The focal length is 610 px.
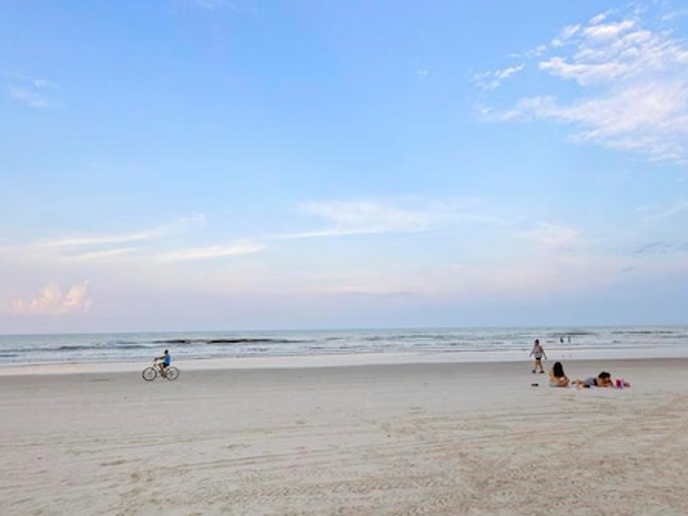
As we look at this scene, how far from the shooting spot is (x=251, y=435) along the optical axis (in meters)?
10.8

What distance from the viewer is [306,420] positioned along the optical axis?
41.1ft

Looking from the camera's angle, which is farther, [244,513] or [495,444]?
[495,444]

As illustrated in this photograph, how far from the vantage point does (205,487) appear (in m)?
7.22

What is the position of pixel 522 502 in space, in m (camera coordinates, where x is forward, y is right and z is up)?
(6.46, 1.94, -2.66)

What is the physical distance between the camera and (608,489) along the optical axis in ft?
22.8

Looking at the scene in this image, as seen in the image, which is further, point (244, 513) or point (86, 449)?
point (86, 449)

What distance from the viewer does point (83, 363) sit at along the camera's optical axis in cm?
3826

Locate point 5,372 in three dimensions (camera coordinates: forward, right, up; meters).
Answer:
(30.35, -17.10, -5.82)

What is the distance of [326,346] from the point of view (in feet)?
209

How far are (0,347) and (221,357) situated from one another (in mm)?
33361

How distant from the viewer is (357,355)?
4503cm

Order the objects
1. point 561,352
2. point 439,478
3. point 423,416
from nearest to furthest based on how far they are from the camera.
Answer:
1. point 439,478
2. point 423,416
3. point 561,352

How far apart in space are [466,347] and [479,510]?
49.6 metres

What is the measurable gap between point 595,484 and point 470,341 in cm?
6295

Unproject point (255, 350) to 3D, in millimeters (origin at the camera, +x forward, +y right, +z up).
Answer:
(57025, -8359, -8881)

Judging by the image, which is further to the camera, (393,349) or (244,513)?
(393,349)

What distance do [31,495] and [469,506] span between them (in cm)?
505

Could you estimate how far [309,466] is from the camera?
27.3 feet

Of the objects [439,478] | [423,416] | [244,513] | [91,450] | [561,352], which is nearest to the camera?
[244,513]

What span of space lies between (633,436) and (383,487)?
17.7 ft

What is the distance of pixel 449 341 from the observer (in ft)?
227

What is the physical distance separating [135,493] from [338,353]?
4152 cm
